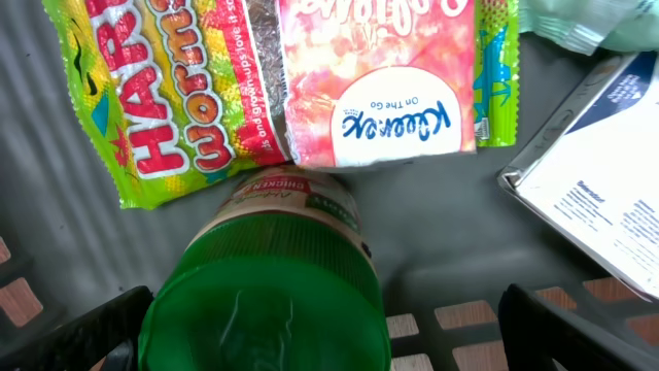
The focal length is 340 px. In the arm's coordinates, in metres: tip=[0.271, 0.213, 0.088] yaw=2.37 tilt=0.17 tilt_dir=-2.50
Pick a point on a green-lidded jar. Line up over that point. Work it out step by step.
Green-lidded jar: at (266, 305)
Going straight down, the gripper lands at: (326, 304)
Gap right in the image ~ -0.014 m
Gap up in the image ~ 0.012 m
Image right, in the arm's axes = (cos(yaw), sin(yaw)) = (cos(2.37), sin(2.37)) = (-0.717, 0.697)
Image up, in the arm's axes = (-sin(yaw), cos(yaw)) = (-0.697, -0.717)
Move = gap right * image right + gap up * image up = -0.014 * (-0.717, 0.697) + 0.012 * (-0.697, -0.717) = (0.002, -0.018) m
New position = tip + move = (0.271, 0.213) + (0.002, -0.018) = (0.273, 0.195) m
Distance to move = sqrt(0.002**2 + (-0.018)**2) = 0.018 m
Lined up already (within 0.02 m)? 0.018 < 0.02, so yes
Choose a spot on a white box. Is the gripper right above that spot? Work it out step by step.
White box: at (582, 175)
Going straight down, the gripper lands at: (326, 304)
Gap right in the image ~ 0.104 m
Gap up in the image ~ 0.027 m
Image right, in the arm's axes = (cos(yaw), sin(yaw)) = (cos(2.37), sin(2.37)) = (-0.717, 0.697)
Image up, in the arm's axes = (-sin(yaw), cos(yaw)) = (-0.697, -0.717)
Move = gap right * image right + gap up * image up = 0.104 * (-0.717, 0.697) + 0.027 * (-0.697, -0.717) = (-0.093, 0.053) m
New position = tip + move = (0.271, 0.213) + (-0.093, 0.053) = (0.178, 0.266) m
Distance to move = sqrt((-0.093)**2 + 0.053**2) = 0.107 m
Lined up (within 0.02 m)? 0.107 >= 0.02, so no
